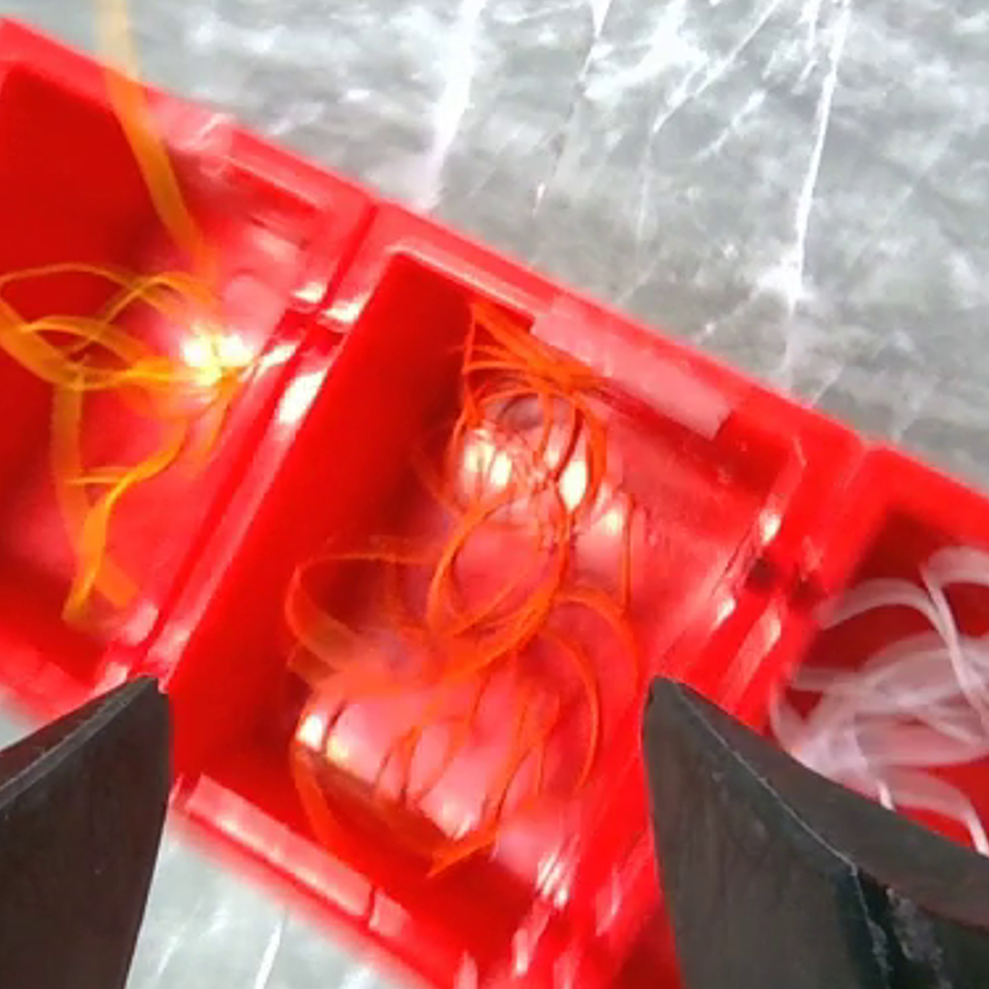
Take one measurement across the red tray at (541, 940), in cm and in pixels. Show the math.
Physical span ≈ 17.2 cm
Edge pixels: (299, 900), (601, 305)
Span in the image = √((601 - 299)² + (900 - 305)²) = 667 px
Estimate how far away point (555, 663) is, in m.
0.305
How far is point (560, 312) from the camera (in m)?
0.228
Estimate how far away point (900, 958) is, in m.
0.066
